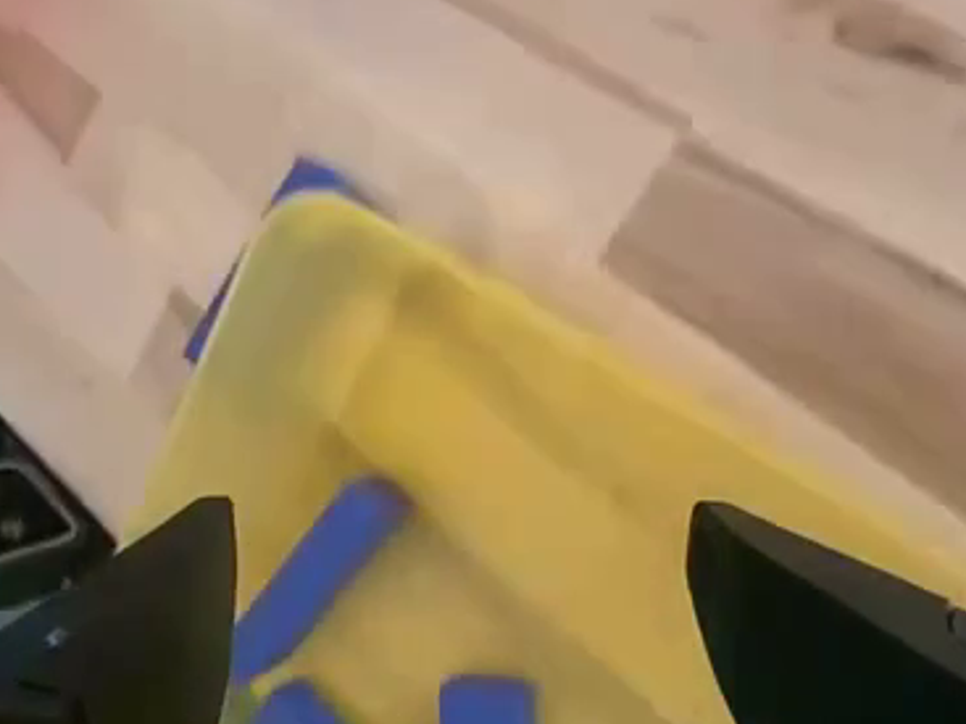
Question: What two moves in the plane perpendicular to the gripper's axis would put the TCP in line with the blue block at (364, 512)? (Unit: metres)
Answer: It's 0.025 metres to the left and 0.066 metres down in the gripper's frame.

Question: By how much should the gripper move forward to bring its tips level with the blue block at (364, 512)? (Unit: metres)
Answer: 0.127 metres in the pointing direction.

